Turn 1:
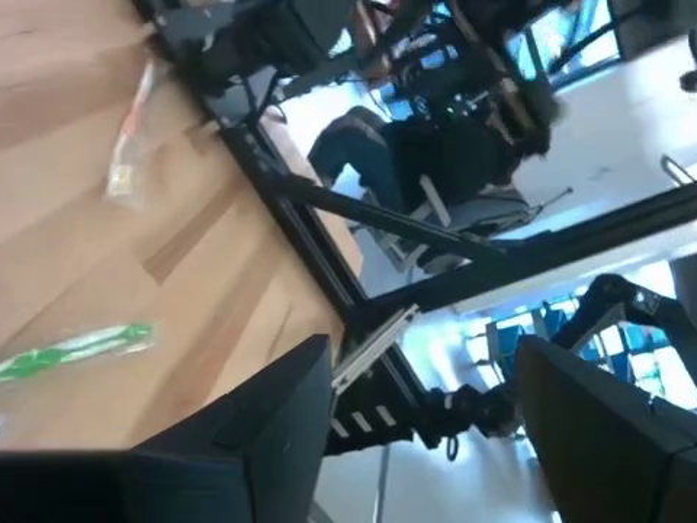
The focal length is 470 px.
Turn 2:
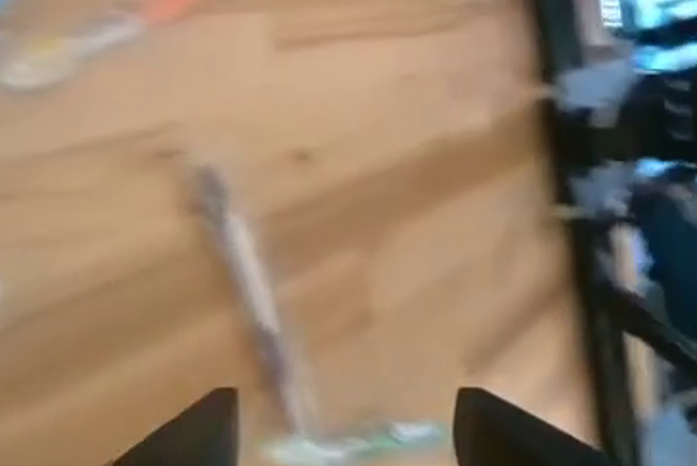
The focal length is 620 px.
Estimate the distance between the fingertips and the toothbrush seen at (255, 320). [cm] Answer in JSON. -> {"estimate_cm": 19.4}
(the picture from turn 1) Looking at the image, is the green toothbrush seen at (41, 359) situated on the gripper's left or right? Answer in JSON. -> {"estimate": "left"}
